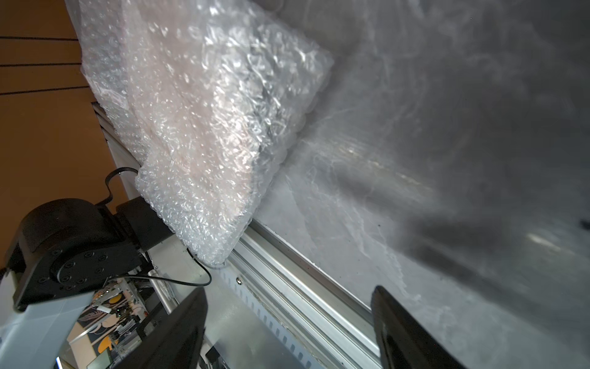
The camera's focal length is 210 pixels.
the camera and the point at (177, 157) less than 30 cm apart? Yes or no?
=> yes
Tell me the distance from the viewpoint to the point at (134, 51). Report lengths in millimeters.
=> approximately 141 mm
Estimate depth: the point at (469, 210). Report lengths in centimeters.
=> approximately 9 cm
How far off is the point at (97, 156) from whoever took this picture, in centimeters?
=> approximately 46 cm
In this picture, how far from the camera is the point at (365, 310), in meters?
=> approximately 0.15 m
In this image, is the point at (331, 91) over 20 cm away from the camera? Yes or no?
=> no
